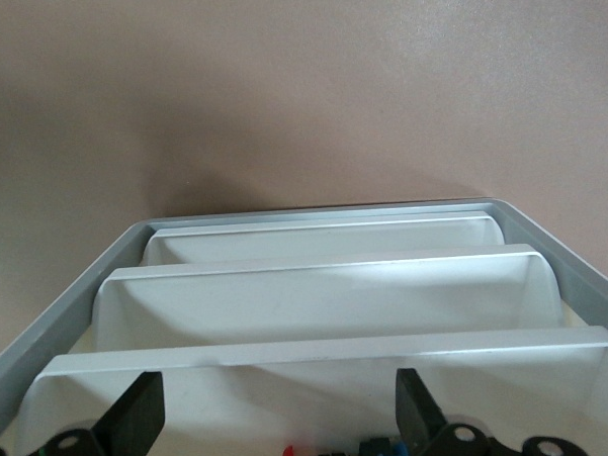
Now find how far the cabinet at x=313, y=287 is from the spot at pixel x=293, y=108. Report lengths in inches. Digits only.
5.1
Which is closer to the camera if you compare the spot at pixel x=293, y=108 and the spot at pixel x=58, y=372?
spot at pixel x=58, y=372
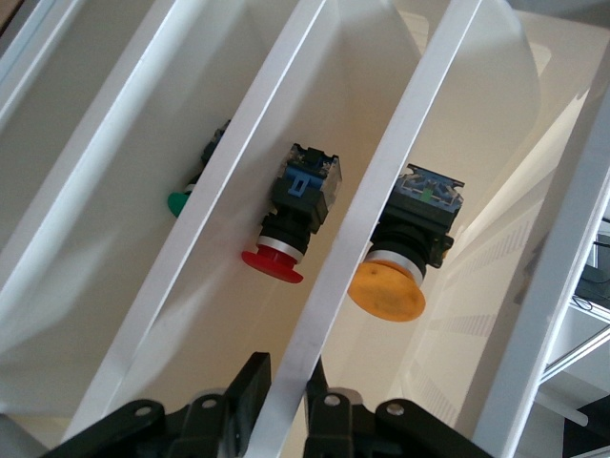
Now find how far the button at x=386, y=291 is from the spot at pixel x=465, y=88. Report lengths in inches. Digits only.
5.1
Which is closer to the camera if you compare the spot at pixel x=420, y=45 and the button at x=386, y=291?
button at x=386, y=291
